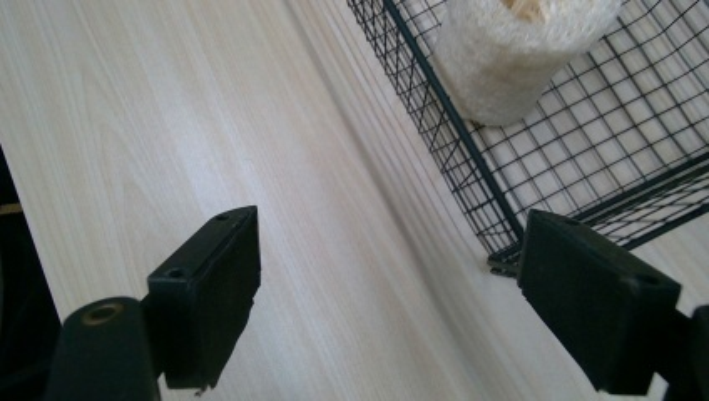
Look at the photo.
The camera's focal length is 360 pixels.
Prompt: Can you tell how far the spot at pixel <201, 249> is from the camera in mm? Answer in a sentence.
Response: It's roughly 74 millimetres from the lens.

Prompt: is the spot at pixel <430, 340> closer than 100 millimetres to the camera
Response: No.

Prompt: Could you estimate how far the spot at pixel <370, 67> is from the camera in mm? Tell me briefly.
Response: 220 millimetres or so.

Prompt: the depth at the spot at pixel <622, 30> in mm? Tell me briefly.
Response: Roughly 206 millimetres.

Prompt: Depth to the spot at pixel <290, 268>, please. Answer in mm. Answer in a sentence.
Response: I'd estimate 208 millimetres.

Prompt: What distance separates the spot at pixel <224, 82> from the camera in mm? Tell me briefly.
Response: Roughly 228 millimetres.

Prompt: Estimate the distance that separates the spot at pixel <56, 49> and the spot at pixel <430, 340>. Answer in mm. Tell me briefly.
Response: Somewhere around 304 millimetres.

